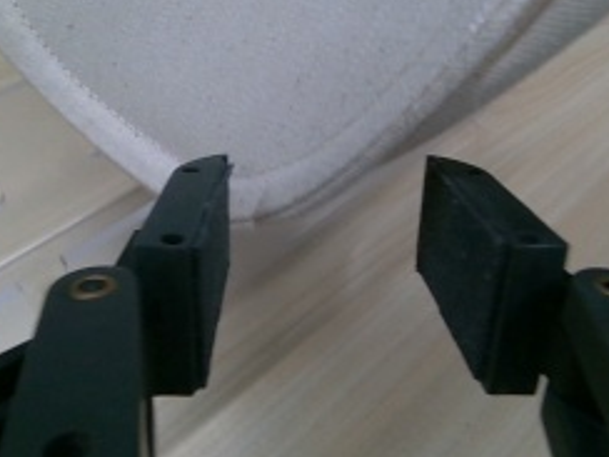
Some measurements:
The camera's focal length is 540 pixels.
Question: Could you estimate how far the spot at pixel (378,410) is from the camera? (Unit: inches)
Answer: 7.0 in

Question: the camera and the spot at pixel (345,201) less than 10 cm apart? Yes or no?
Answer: no

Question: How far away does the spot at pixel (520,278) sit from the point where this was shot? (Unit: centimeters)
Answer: 7.9 cm

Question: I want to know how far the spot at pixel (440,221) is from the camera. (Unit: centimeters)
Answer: 10.0 cm

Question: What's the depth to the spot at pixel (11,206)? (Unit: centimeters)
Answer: 19.1 cm

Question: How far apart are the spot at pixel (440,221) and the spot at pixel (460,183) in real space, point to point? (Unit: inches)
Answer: 0.3 in

